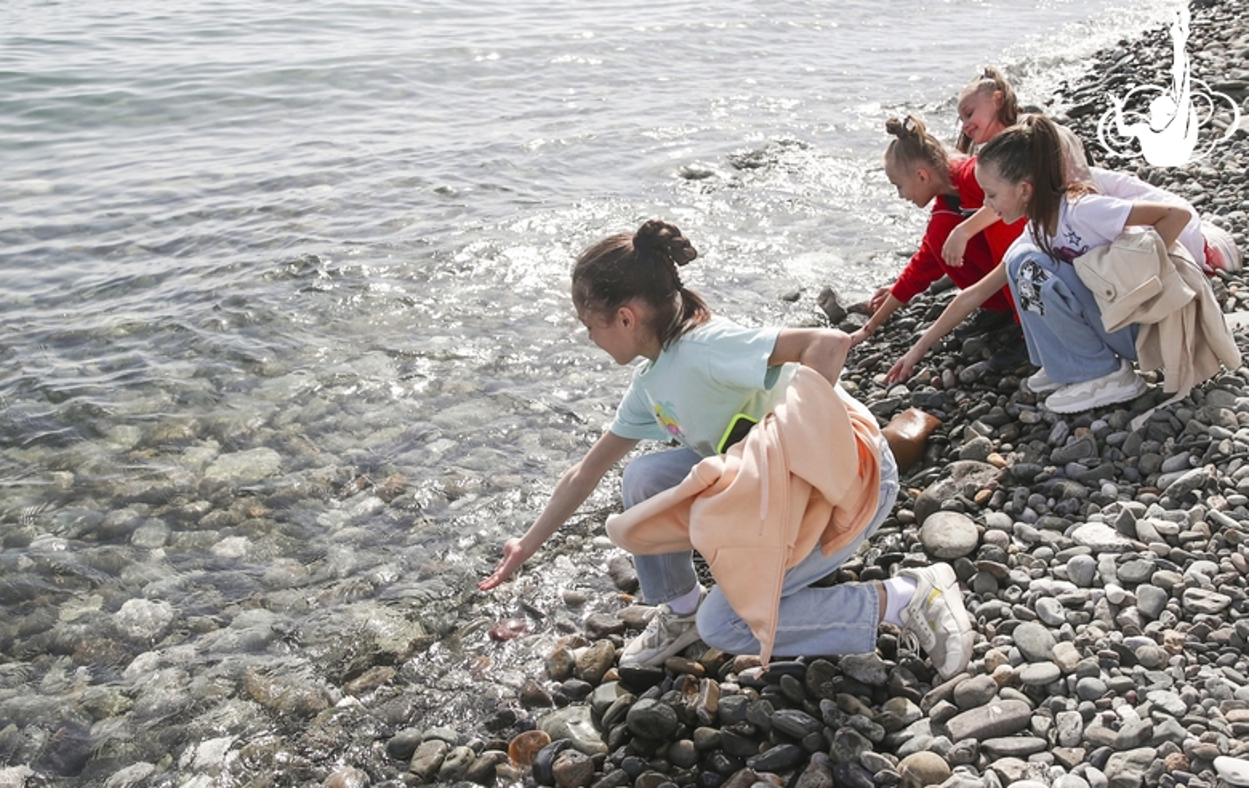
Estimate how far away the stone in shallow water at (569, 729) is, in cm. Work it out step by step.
Edge pixels: (538, 723), (607, 751)
True size ≈ 26.3 cm
Apparent size = sqrt((607 - 538)^2 + (751 - 723)^2) = 74 px
Focal length ≈ 1030 px
Depth = focal length * true size / apparent size = 1030 * 26.3 / 74 = 366.1 cm
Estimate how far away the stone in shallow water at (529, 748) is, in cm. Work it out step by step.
Edge pixels: (542, 730), (513, 764)
True size ≈ 15.8 cm
Apparent size = sqrt((542 - 513)^2 + (764 - 730)^2) = 45 px
Depth = focal length * true size / apparent size = 1030 * 15.8 / 45 = 361.6 cm
